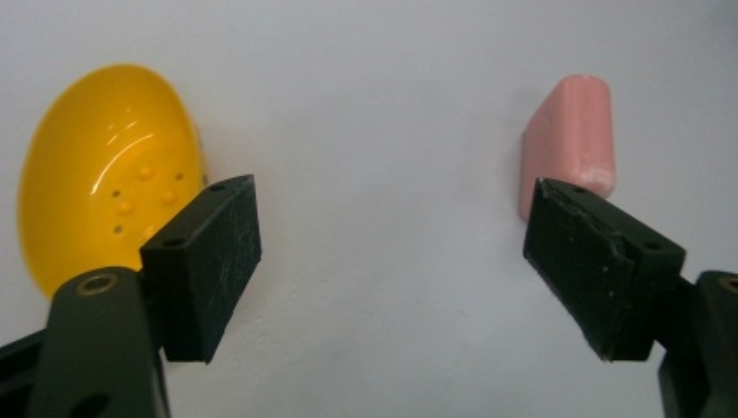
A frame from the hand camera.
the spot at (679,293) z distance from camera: 0.070 metres
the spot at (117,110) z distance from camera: 0.192 metres
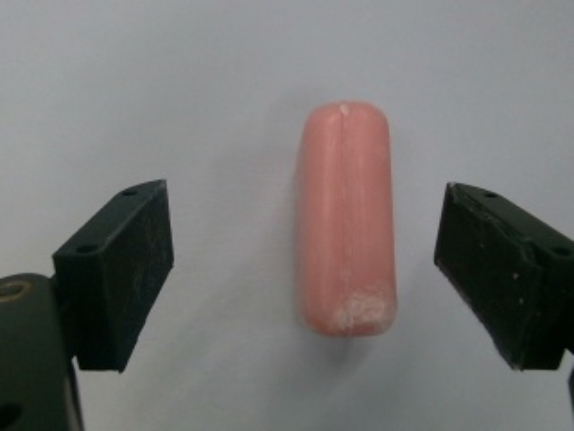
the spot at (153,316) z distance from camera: 0.161 metres
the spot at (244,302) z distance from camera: 0.165 metres
